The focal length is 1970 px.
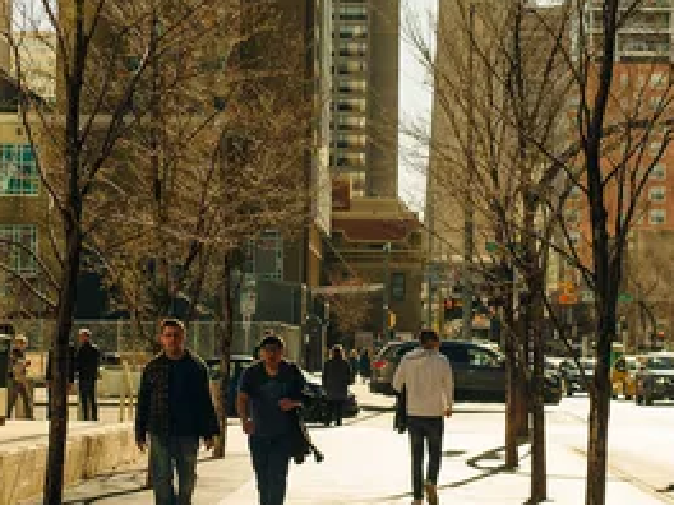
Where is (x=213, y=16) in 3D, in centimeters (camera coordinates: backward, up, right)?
(-2096, 252, -132)

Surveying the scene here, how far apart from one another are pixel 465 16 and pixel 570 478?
6588 millimetres

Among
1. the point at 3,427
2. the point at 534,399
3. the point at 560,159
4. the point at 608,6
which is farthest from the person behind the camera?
the point at 3,427

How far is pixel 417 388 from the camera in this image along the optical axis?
21.1 metres

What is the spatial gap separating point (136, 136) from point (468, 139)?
5.30 m

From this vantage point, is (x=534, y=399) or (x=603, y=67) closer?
(x=603, y=67)

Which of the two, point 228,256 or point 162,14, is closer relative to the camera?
point 162,14

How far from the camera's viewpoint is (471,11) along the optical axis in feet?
84.3

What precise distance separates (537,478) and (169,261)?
249 inches

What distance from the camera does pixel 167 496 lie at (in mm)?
17234

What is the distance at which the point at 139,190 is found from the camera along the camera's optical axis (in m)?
32.1

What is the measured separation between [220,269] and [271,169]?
297 centimetres

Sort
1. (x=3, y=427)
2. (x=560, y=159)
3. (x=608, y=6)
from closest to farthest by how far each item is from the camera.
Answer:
(x=608, y=6) < (x=560, y=159) < (x=3, y=427)

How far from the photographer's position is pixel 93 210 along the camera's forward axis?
24.4 meters

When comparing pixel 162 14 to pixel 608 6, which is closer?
pixel 608 6

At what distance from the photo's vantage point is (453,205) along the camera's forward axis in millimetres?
39210

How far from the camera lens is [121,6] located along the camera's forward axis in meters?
23.1

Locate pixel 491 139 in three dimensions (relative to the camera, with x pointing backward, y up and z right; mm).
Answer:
(-24685, 1423, 1934)

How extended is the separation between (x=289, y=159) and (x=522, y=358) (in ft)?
27.3

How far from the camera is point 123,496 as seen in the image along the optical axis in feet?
71.3

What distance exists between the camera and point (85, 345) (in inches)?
1358

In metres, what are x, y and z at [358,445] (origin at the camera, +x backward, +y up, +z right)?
(-35.33, -3.44, 0.39)

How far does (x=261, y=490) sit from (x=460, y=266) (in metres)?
27.3
